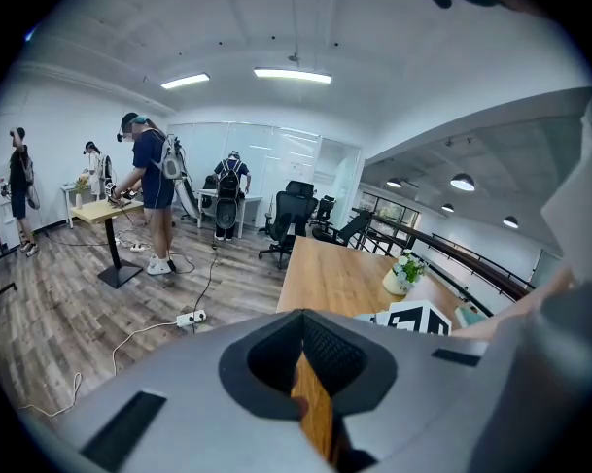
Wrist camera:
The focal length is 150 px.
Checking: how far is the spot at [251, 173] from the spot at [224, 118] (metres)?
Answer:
1.625 metres.
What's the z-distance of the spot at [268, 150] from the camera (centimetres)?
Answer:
293.9 centimetres.
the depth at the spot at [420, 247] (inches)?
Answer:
162.4 inches.
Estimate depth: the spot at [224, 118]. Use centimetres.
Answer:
277.4 centimetres.
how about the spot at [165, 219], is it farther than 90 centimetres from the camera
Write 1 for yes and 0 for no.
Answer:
1
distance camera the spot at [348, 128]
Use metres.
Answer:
2.603 metres.
